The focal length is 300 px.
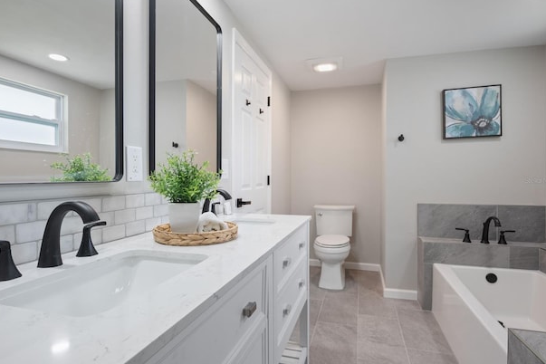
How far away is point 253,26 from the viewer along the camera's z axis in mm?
2293

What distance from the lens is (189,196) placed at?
109 cm

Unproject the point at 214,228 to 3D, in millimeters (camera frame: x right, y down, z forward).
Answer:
(-227, 180, 1152)

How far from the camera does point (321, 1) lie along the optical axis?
1.98 meters

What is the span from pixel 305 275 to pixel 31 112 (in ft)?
4.80

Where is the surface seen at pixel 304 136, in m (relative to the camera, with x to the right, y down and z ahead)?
(0.41, -0.60, 3.94)

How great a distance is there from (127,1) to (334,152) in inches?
119

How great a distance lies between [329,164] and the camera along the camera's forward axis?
12.7 feet

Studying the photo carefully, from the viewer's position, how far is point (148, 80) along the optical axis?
1283 mm

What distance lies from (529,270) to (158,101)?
2952 mm

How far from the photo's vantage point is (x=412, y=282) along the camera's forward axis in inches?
115

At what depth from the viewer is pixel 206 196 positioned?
1.14m

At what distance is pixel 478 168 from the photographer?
9.04ft

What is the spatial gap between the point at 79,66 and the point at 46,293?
2.31 feet

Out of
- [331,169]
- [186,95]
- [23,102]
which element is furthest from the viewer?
[331,169]

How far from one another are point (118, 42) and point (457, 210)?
2935 millimetres

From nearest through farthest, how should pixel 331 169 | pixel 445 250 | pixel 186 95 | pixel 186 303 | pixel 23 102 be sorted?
pixel 186 303 → pixel 23 102 → pixel 186 95 → pixel 445 250 → pixel 331 169

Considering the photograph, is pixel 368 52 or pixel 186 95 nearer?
pixel 186 95

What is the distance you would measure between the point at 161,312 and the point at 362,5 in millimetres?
2226

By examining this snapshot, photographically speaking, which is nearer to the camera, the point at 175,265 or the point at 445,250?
the point at 175,265

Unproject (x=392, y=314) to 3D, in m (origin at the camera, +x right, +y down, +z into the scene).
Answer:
(1.01, 1.13, 2.57)

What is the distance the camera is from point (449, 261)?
2592 mm
